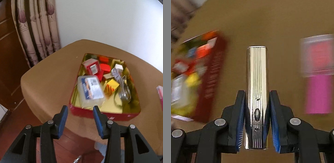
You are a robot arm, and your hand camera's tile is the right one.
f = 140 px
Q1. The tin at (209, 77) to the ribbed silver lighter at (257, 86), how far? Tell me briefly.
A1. Around 11.1 inches.

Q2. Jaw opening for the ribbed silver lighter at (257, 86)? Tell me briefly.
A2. About 0.6 inches across.

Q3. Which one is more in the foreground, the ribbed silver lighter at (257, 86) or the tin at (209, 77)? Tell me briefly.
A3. The ribbed silver lighter.

